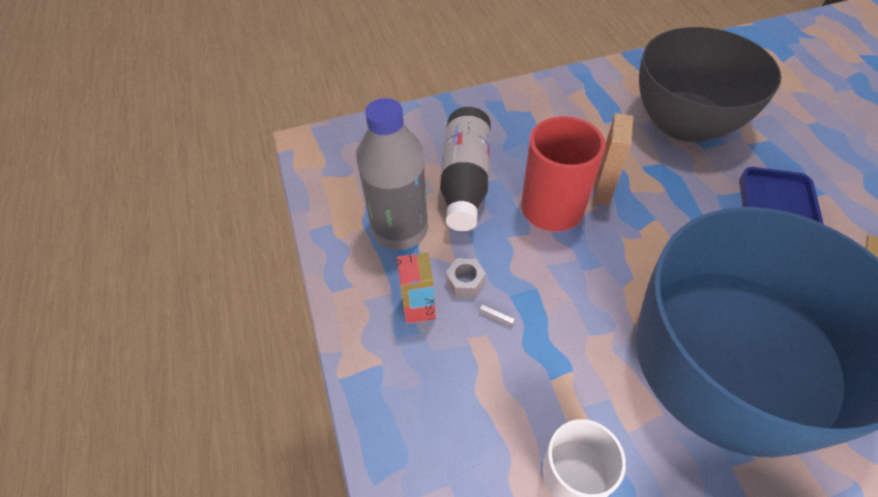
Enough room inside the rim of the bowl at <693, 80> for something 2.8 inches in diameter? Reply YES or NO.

YES.

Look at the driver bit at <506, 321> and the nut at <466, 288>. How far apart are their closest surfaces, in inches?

About 0.5 inches.

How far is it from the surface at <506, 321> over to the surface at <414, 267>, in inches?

About 4.0 inches.

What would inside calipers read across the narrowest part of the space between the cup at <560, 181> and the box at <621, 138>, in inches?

About 0.3 inches.

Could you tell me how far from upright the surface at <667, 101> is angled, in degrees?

About 5 deg.

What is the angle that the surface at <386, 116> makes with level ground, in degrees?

About 1 deg.

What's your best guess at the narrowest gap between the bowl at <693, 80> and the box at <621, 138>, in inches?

About 2.7 inches.

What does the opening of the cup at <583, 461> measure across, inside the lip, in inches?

About 1.9 inches.

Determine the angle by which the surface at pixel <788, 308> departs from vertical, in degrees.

About 90 deg.

